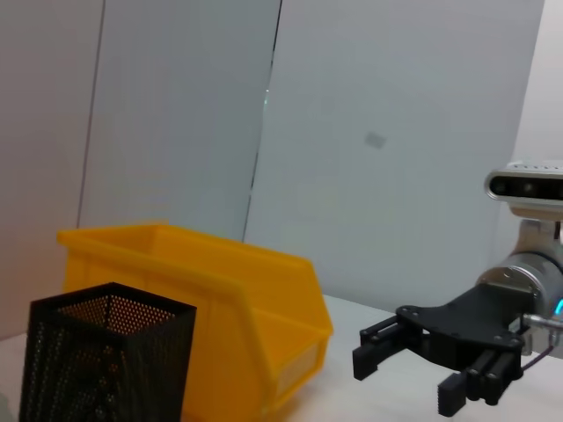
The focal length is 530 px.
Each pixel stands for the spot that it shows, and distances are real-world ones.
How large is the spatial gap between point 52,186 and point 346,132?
48.8 cm

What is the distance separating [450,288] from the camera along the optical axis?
2.744 ft

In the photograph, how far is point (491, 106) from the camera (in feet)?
2.620

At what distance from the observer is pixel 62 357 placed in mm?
305

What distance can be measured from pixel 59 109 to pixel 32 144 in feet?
0.149

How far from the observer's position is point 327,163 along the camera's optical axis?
2.910 feet

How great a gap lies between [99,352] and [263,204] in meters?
0.647

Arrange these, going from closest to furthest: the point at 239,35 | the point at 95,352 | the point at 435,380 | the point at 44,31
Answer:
the point at 95,352, the point at 44,31, the point at 435,380, the point at 239,35

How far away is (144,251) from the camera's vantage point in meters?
0.557

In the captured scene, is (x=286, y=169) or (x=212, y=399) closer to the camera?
(x=212, y=399)

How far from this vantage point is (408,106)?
2.745 ft

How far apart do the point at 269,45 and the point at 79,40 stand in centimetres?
41.8

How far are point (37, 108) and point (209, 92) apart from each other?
0.956 feet

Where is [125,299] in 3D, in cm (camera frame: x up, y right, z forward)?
(-6.0, -10.5, 37.3)

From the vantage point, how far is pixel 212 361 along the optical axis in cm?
40.8

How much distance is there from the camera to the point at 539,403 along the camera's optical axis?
1.871ft

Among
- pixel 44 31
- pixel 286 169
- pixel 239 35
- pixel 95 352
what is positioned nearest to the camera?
pixel 95 352

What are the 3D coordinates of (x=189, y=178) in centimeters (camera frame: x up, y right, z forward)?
(4.9, -12.1, 74.7)

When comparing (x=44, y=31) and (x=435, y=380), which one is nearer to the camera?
(x=44, y=31)

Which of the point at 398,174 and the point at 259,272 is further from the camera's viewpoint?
the point at 398,174

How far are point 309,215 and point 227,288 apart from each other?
523 mm

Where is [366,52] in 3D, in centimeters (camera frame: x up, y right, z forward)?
(25.5, 14.3, 85.2)

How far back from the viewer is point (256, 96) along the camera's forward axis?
2.892 feet
